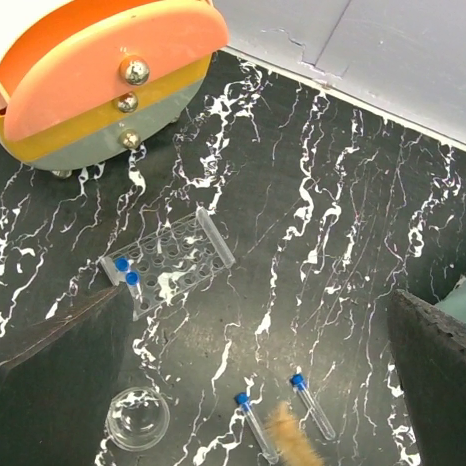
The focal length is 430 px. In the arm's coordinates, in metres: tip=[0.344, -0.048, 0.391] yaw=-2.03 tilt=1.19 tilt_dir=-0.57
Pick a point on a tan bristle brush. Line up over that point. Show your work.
Tan bristle brush: at (296, 455)
Going straight down, the gripper lands at: (177, 353)
Error right in the picture ≈ 0.140 m
Error up in the picture ≈ -0.112 m
Picture right, in the arm's axes = (cos(yaw), sin(yaw)) = (cos(-2.03), sin(-2.03)) = (-0.443, -0.896)
Picture up, in the arm's axes = (-sin(yaw), cos(yaw)) = (0.896, -0.443)
Move = error right × picture right + error up × picture up = 0.140 × (-0.443, -0.896) + (-0.112) × (0.896, -0.443) = (-0.162, -0.076) m
Target = tip + move = (0.344, -0.048) + (-0.162, -0.076) = (0.182, -0.124) m
Distance to move = √((-0.162)² + (-0.076)²) = 0.179 m
Lined up before the move (within 0.02 m)? 0.179 ≥ 0.02, so no
